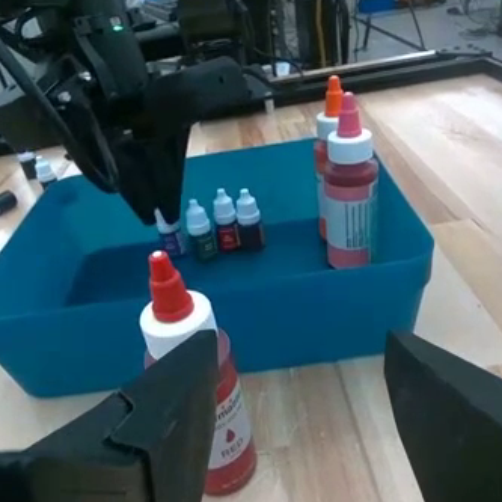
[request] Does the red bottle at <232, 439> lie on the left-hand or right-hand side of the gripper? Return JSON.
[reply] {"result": "left"}
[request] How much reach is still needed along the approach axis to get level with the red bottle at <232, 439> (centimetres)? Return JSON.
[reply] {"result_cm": 7.3}
